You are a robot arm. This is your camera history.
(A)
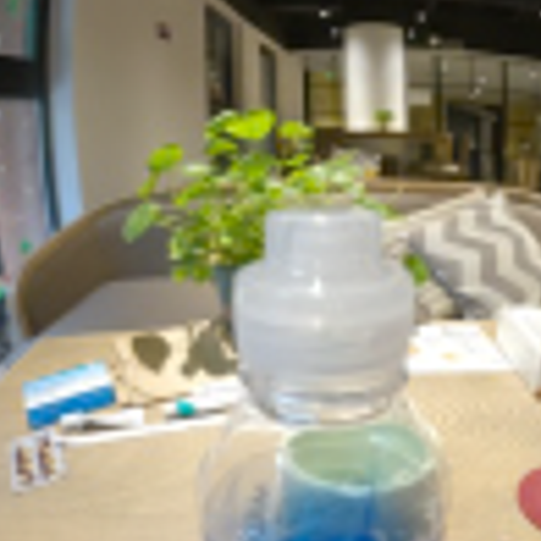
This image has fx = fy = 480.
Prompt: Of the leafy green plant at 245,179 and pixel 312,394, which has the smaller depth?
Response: pixel 312,394

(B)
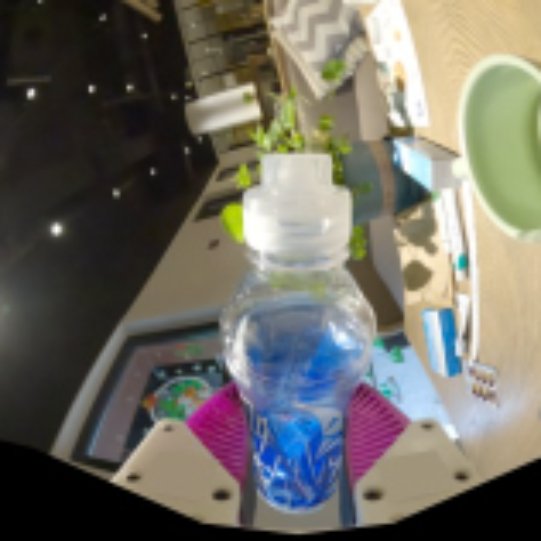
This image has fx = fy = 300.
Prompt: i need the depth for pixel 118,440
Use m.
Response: about 1.33m

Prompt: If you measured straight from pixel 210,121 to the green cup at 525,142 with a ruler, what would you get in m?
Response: about 5.50m

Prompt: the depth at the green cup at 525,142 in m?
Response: about 0.13m

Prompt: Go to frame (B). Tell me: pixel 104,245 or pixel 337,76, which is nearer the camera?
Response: pixel 337,76

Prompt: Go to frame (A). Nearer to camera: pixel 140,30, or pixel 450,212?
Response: pixel 450,212

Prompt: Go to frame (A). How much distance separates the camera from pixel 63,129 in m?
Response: about 1.78m

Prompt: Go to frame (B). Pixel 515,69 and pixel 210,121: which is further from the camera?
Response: pixel 210,121

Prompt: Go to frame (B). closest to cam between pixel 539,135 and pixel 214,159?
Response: pixel 539,135

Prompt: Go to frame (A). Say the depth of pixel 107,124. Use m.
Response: about 2.10m

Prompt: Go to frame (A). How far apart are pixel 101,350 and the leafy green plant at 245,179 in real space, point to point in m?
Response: about 0.32m

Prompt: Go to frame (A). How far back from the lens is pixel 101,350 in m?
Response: about 0.66m

